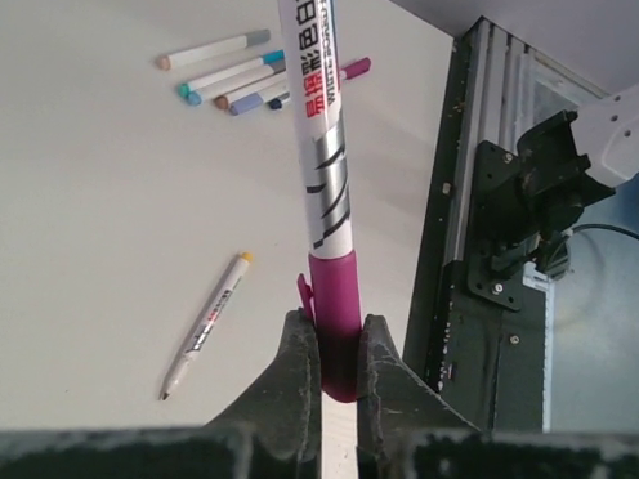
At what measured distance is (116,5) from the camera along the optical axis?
522mm

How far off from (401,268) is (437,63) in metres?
0.288

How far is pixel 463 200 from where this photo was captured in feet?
1.893

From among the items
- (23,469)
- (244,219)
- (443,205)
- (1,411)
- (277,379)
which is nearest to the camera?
(23,469)

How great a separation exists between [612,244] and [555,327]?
171 mm

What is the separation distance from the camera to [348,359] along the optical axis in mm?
106

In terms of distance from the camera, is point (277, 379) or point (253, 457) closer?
point (253, 457)

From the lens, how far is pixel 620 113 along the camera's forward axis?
1.420ft

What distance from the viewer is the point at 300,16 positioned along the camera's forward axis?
10.4 cm

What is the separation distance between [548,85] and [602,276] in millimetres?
274

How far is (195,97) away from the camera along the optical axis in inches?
19.87

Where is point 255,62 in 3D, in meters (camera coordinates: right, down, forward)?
(-0.061, -0.172, 0.547)

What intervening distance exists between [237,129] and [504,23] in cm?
43.7

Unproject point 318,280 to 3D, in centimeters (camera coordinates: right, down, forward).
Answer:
(0.0, 0.9, 12.5)

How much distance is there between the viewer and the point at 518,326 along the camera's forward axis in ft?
1.802

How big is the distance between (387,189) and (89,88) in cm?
28.5

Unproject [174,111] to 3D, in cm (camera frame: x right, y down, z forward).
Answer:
(-12.7, -11.3, 50.0)

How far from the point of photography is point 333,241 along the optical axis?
0.121 meters

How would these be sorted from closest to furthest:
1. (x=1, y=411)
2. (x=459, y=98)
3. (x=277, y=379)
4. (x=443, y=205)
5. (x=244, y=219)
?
(x=277, y=379)
(x=1, y=411)
(x=244, y=219)
(x=443, y=205)
(x=459, y=98)

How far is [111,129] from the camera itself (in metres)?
0.470

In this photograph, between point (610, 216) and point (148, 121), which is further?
point (610, 216)

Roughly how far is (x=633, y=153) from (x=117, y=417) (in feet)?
1.437

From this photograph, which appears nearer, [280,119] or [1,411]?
[1,411]
